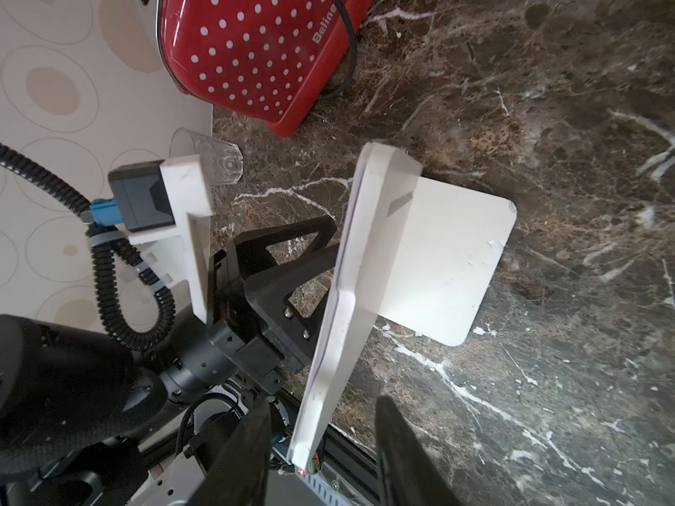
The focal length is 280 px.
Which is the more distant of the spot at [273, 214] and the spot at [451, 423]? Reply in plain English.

I think the spot at [273, 214].

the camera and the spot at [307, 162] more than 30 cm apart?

yep

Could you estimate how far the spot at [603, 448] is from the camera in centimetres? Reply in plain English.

Roughly 24.8 cm.

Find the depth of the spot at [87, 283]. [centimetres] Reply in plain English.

The depth is 47.3 cm.

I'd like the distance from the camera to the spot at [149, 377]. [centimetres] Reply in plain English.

Its depth is about 16.6 cm.

